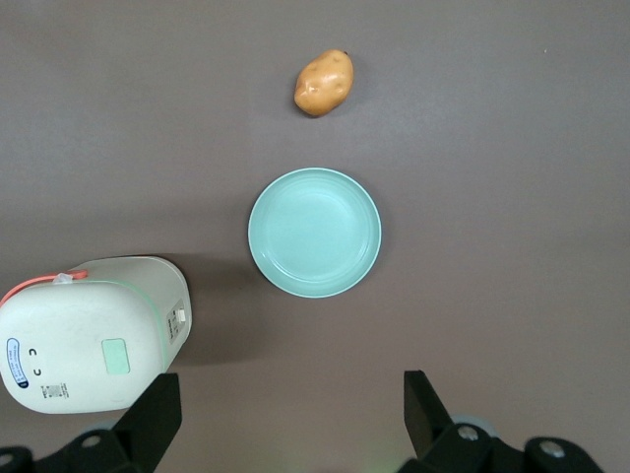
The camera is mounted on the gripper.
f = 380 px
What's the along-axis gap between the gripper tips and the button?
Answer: Approx. 0.266 meters.
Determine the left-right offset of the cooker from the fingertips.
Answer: Left: 0.249 meters.
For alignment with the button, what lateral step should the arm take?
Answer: Left: 0.226 meters.
